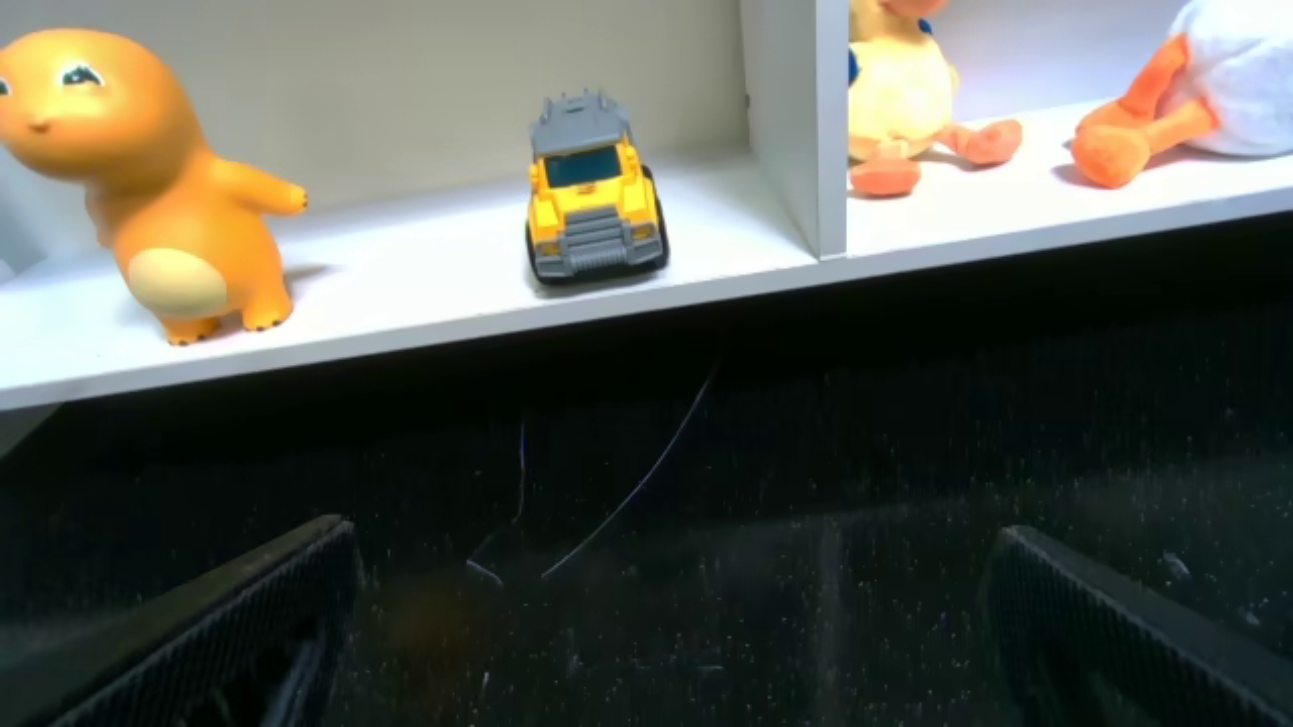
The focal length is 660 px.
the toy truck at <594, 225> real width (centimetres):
5.4
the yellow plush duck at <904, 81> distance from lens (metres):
0.323
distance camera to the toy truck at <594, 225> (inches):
11.2
